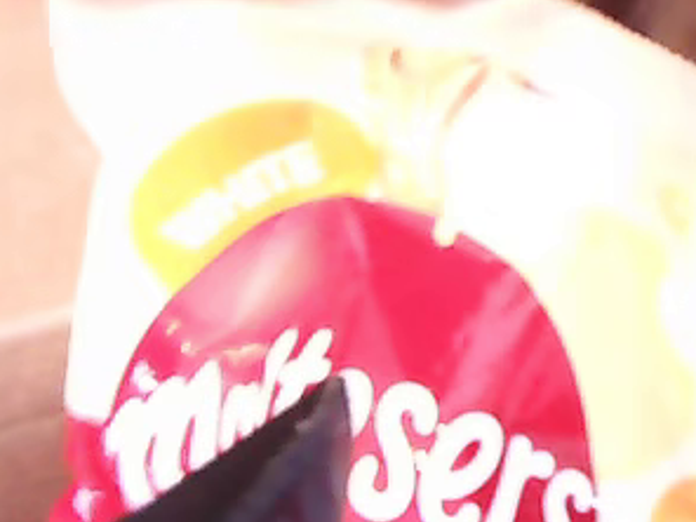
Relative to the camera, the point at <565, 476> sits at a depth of six inches.
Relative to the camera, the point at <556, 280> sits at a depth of six inches.
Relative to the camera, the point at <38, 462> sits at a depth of nine inches.
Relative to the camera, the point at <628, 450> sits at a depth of six inches.
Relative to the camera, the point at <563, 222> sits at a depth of six inches.
